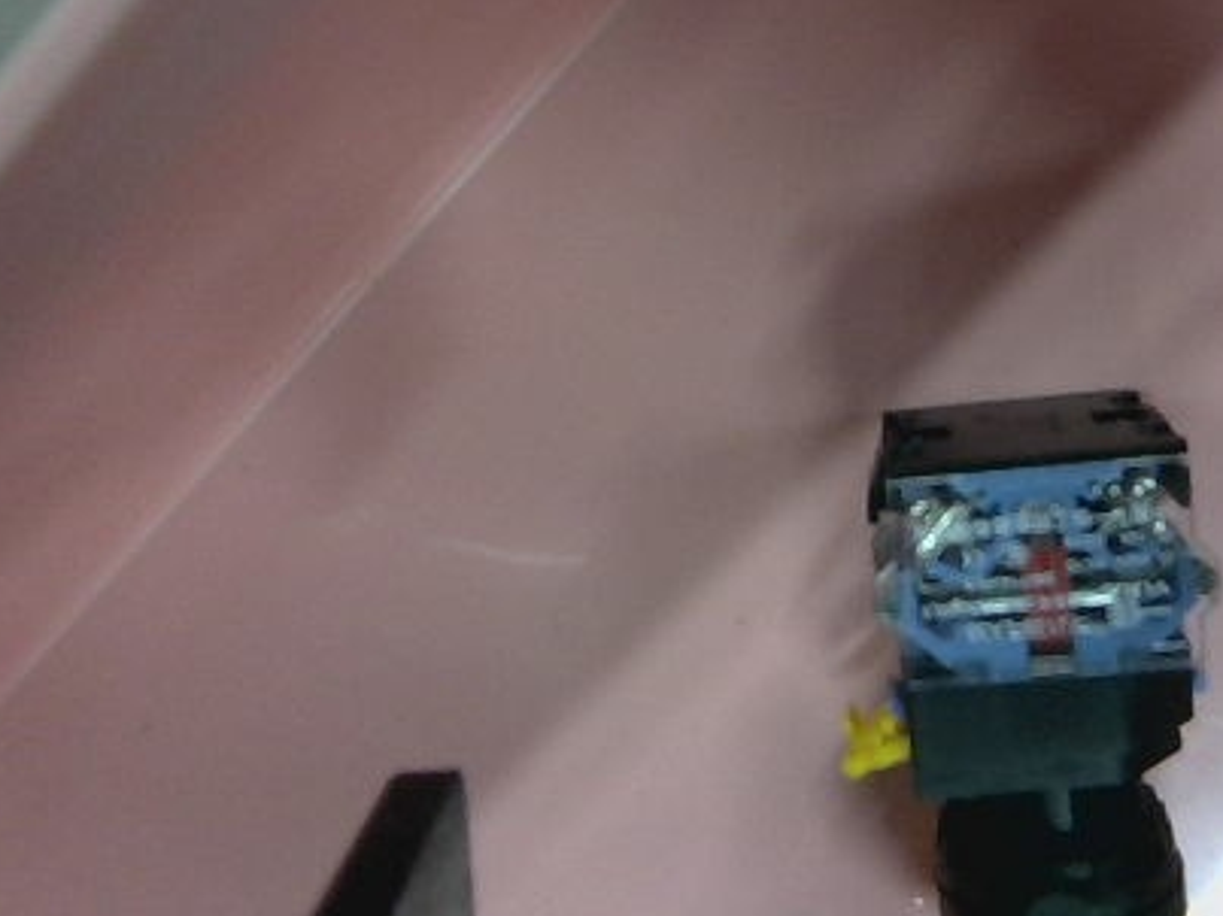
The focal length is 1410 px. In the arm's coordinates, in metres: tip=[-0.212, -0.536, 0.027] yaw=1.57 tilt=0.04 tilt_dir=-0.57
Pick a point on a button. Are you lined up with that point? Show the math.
Button: pixel (1036, 696)
Where the gripper would land: (884, 764)
Error right in the image ~ 0.016 m
Error up in the image ~ 0.014 m
Image right, in the arm's axes = (cos(yaw), sin(yaw)) = (cos(1.57), sin(1.57)) = (0.001, 1.000)
Image up, in the arm's axes = (-sin(yaw), cos(yaw)) = (-1.000, 0.001)
Move = error right * image right + error up * image up = 0.016 * (0.001, 1.000) + 0.014 * (-1.000, 0.001) = (-0.014, 0.016) m
Goal = tip + move = (-0.212, -0.536) + (-0.014, 0.016) = (-0.226, -0.520) m
Length of the move = sqrt((-0.014)**2 + 0.016**2) = 0.021 m
Lined up (within 0.02 m)? 0.021 >= 0.02, so no
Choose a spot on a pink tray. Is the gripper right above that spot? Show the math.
Pink tray: pixel (417, 13)
Where the gripper would land: (884, 764)
Error right in the image ~ -0.039 m
Error up in the image ~ 0.087 m
Image right, in the arm's axes = (cos(yaw), sin(yaw)) = (cos(1.57), sin(1.57)) = (0.001, 1.000)
Image up, in the arm's axes = (-sin(yaw), cos(yaw)) = (-1.000, 0.001)
Move = error right * image right + error up * image up = -0.039 * (0.001, 1.000) + 0.087 * (-1.000, 0.001) = (-0.087, -0.039) m
Goal = tip + move = (-0.212, -0.536) + (-0.087, -0.039) = (-0.299, -0.575) m
Length of the move = sqrt((-0.087)**2 + (-0.039)**2) = 0.095 m
Lined up (within 0.02 m)? 0.095 >= 0.02, so no
